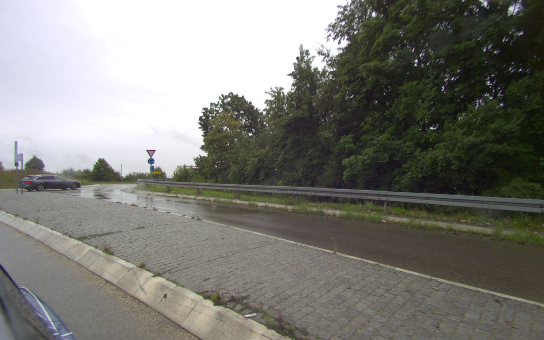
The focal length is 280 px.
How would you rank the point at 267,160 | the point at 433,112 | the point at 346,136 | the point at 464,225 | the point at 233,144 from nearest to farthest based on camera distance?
the point at 464,225, the point at 433,112, the point at 346,136, the point at 267,160, the point at 233,144

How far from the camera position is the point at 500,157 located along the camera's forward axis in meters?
9.82

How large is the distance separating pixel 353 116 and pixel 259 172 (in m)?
10.2

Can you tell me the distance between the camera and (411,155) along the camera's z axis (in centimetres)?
1122

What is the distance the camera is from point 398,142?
1192 centimetres

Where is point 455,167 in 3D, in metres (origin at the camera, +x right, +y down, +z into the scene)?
(6.15, -0.05, 9.25)

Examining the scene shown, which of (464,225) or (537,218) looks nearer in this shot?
(464,225)

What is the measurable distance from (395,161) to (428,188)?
1799 millimetres

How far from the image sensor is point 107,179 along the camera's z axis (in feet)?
194

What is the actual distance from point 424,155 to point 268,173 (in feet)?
39.2

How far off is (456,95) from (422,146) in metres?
2.21

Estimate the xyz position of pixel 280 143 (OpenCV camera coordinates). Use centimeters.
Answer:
(93, -181, 2081)

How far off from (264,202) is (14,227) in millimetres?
8291

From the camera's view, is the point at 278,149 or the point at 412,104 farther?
the point at 278,149

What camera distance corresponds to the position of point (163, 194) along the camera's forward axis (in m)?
19.6

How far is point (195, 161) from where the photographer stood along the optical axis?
1359 inches

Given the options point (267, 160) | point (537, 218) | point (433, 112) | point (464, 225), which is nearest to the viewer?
point (464, 225)

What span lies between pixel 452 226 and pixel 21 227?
11.0 metres

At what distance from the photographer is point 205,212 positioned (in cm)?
1691

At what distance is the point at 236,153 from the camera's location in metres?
26.8

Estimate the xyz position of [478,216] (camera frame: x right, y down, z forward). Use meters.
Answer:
(6.77, 1.46, 9.07)

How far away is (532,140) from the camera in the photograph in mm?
10943

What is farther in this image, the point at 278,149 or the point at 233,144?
the point at 233,144
